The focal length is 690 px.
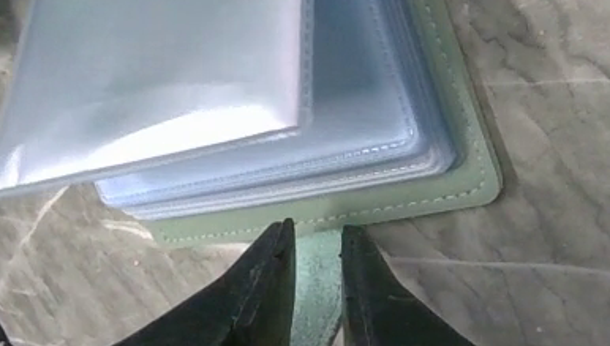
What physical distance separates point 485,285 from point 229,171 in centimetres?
6.1

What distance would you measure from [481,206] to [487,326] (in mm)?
30

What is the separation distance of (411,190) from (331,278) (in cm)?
3.0

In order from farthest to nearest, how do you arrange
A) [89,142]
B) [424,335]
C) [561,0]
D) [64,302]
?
[64,302] > [89,142] > [561,0] > [424,335]

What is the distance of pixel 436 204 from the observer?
0.145 metres

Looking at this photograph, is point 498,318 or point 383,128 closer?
point 383,128

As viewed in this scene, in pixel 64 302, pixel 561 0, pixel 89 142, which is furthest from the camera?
pixel 64 302

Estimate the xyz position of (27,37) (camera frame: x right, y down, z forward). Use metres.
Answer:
(-0.063, -0.031, 0.159)

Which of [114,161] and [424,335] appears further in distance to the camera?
[114,161]

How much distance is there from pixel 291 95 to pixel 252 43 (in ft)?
0.047

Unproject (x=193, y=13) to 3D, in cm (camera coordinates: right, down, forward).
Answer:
(-2.0, -2.9, 12.7)

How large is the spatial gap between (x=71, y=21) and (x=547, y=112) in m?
0.101

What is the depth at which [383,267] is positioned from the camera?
114 millimetres

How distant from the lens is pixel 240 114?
0.113 metres

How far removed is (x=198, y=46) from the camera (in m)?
0.124

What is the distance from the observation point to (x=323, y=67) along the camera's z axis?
132 millimetres

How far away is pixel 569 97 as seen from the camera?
4.77 inches

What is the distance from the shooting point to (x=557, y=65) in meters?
0.120

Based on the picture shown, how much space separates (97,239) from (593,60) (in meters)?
0.164

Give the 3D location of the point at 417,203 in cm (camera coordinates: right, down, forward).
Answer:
(2.4, 0.6, 14.7)

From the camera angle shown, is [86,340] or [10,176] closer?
[10,176]

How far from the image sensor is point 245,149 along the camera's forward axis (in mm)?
145

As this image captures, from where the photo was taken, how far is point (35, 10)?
6.31 inches
